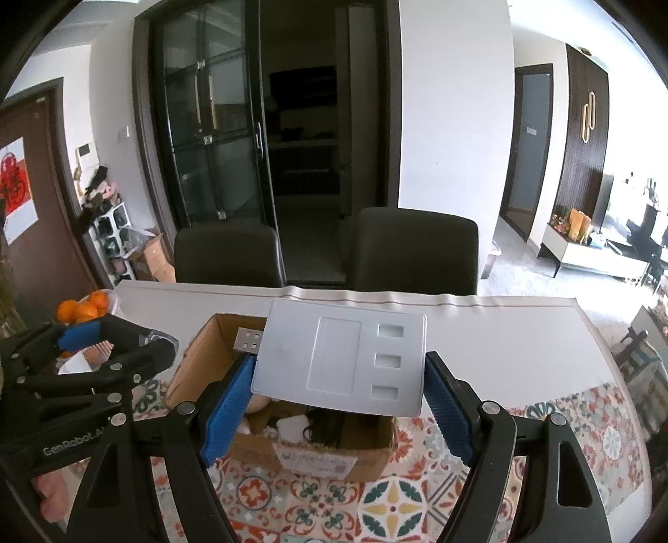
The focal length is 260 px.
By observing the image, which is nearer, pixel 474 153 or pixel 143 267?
pixel 474 153

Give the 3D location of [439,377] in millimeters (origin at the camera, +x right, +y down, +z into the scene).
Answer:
(39, 35, 90)

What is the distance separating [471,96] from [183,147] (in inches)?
65.45

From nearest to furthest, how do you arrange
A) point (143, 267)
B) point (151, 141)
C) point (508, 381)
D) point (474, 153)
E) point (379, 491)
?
point (379, 491)
point (508, 381)
point (474, 153)
point (151, 141)
point (143, 267)

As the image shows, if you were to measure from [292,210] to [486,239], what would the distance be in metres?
2.20

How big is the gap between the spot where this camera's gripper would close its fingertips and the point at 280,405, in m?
0.29

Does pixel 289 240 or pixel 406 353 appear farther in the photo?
pixel 289 240

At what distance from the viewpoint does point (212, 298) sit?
0.58 metres

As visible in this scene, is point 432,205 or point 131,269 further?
point 131,269

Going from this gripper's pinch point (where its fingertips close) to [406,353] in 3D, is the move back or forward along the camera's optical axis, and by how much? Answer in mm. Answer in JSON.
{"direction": "back", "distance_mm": 22}

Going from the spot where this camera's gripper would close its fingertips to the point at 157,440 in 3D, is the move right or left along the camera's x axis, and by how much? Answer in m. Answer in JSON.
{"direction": "left", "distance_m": 0.058}

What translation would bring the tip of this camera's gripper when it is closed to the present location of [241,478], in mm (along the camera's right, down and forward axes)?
(-135, 229, 139)

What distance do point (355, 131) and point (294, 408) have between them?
139.2 cm

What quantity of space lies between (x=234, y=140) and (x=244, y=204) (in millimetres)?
414

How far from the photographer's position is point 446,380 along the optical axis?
86mm

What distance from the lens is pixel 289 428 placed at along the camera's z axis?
0.30 meters

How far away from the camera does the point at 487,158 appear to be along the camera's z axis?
1053 millimetres

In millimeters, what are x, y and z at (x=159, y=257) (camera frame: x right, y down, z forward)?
(-1294, -224, 1537)

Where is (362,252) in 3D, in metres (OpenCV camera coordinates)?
(0.071, -0.100, 0.731)

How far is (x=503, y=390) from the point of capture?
357 millimetres

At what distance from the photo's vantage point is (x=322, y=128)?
261.1cm

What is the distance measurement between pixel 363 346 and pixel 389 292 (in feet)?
1.57

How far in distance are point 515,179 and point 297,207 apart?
2.99 meters

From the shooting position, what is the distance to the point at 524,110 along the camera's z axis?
6.868 ft

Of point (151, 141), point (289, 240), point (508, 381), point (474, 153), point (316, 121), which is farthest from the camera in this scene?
point (316, 121)

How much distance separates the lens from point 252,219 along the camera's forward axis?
1541 mm

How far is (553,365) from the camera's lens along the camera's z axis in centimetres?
37.4
